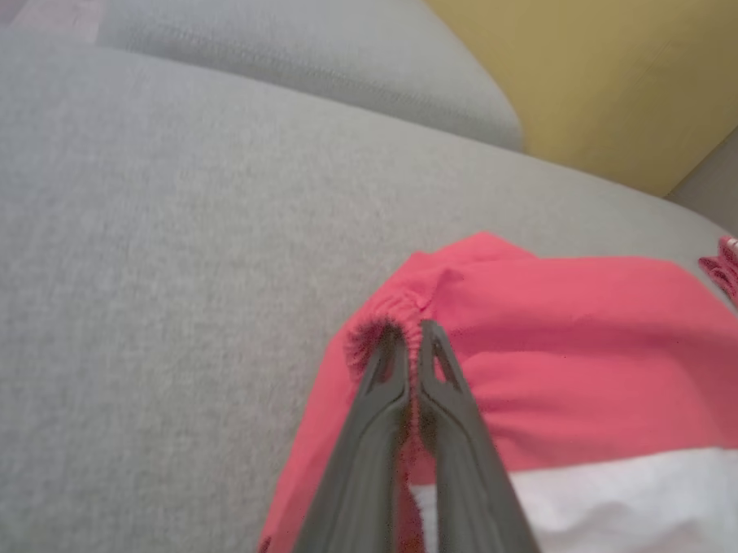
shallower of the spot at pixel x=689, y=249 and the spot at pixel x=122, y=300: the spot at pixel x=122, y=300
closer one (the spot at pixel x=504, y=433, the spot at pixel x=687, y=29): the spot at pixel x=504, y=433
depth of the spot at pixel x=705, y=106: 54.8 centimetres
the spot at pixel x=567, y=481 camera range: 8.6 centimetres
